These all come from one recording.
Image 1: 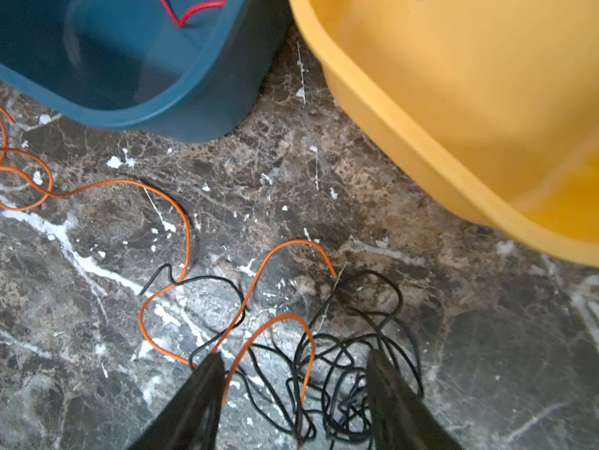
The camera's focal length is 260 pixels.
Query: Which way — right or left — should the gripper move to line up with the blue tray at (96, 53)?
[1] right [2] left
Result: [2]
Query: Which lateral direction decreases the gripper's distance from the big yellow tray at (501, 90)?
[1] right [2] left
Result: [1]
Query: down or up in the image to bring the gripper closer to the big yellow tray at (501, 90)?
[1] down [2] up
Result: [2]
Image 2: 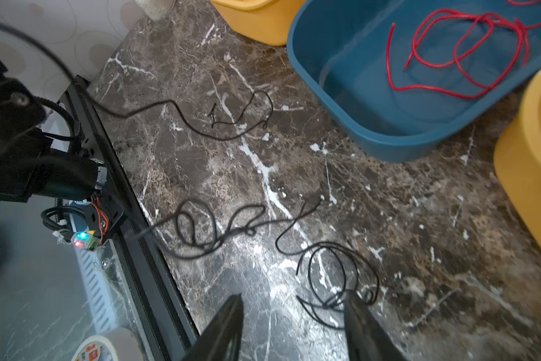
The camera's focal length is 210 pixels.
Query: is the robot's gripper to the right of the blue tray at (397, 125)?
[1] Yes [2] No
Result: [2]
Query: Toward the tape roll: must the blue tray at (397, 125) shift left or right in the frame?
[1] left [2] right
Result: [1]
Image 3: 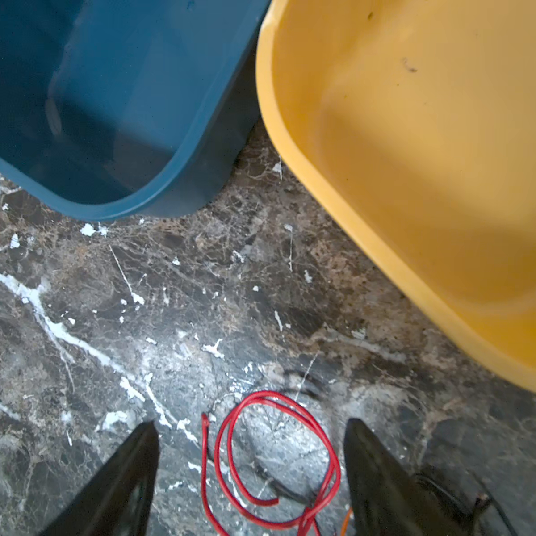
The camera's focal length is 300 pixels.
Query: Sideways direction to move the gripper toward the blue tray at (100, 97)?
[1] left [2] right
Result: [1]
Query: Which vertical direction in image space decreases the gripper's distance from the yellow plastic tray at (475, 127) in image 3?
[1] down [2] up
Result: [2]
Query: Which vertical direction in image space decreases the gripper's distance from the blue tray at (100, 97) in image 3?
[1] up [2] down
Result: [1]
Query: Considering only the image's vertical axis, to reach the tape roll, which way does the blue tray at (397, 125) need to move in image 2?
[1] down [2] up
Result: [1]
